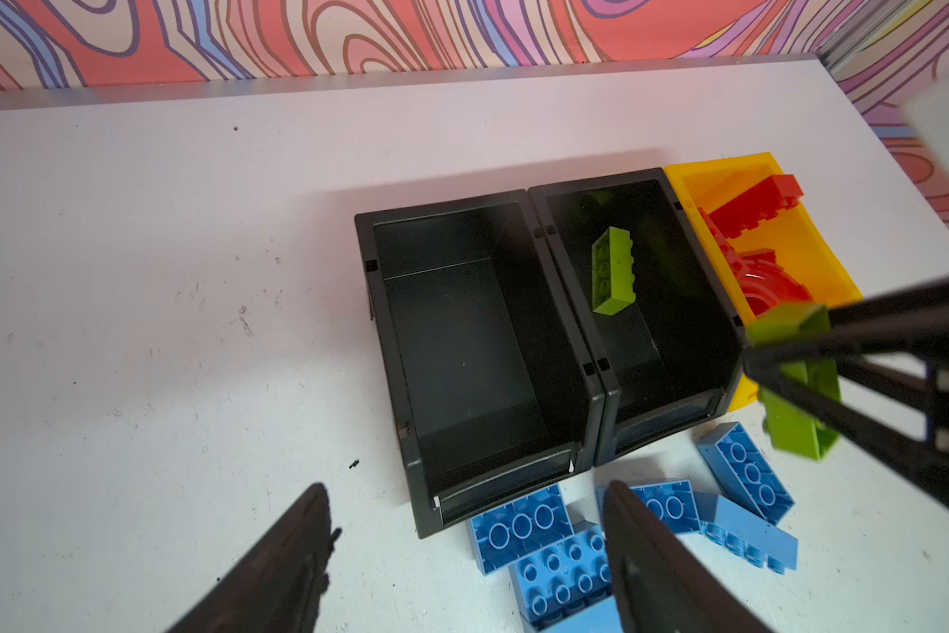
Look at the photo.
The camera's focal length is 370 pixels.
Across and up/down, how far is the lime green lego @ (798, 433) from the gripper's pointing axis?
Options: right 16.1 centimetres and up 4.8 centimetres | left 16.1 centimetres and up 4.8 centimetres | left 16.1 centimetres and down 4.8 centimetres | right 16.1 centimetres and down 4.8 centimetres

right 16.1 centimetres and down 4.8 centimetres

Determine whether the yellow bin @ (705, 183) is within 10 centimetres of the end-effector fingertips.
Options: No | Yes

No

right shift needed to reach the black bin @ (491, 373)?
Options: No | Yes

Yes

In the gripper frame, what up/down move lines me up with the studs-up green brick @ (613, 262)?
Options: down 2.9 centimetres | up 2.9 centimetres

down 2.9 centimetres

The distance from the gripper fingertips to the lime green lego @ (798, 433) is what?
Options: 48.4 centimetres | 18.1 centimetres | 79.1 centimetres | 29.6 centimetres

18.1 centimetres

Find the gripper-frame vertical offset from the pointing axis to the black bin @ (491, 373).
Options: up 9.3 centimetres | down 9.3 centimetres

down 9.3 centimetres

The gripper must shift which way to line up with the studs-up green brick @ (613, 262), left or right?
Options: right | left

right

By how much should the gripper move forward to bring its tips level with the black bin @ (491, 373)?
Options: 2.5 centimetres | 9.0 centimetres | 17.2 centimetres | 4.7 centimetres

17.2 centimetres

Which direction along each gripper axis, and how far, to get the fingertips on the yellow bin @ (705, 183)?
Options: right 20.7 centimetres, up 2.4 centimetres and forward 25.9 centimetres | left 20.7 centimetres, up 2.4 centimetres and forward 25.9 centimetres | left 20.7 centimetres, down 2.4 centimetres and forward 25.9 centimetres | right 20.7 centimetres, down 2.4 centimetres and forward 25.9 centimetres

right 20.7 centimetres, up 2.4 centimetres and forward 25.9 centimetres

